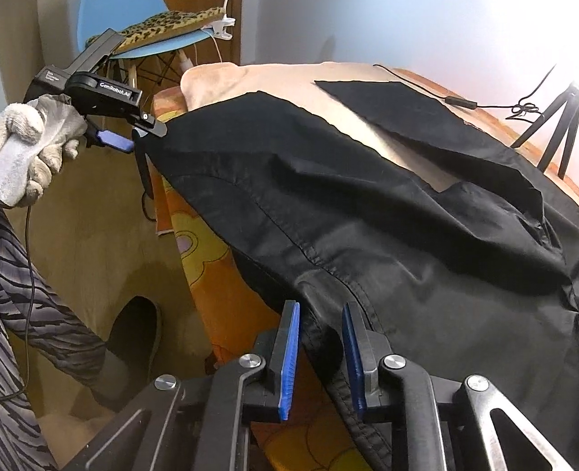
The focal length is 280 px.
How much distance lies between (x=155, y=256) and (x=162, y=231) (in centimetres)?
7.6

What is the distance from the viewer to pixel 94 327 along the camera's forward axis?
1.623 ft

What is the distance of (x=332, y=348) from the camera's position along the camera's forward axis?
0.392ft

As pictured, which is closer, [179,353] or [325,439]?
[325,439]

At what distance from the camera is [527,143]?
1.158 ft

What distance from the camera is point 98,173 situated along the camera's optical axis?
0.823 metres

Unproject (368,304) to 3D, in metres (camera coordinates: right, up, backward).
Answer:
(0.041, -0.037, -0.140)

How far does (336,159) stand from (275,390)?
19.5 centimetres

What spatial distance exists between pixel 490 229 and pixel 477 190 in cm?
4.7

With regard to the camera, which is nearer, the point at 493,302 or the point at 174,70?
the point at 493,302

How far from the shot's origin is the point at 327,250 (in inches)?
6.51

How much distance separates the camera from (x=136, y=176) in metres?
0.812

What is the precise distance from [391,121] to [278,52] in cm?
107.2

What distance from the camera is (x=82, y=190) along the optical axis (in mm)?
768

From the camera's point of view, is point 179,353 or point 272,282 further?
point 179,353

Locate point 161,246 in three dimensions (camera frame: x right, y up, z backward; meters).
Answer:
(-0.324, -0.028, -0.649)

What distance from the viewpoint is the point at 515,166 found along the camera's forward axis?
268 mm

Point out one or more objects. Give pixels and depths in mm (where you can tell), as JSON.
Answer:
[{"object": "blue chair", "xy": [125, 0]}, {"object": "tripod", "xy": [558, 135]}, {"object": "orange flowered cloth", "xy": [206, 266], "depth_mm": 167}, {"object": "beige towel", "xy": [269, 81], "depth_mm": 394}, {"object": "thin cable", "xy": [463, 103]}]
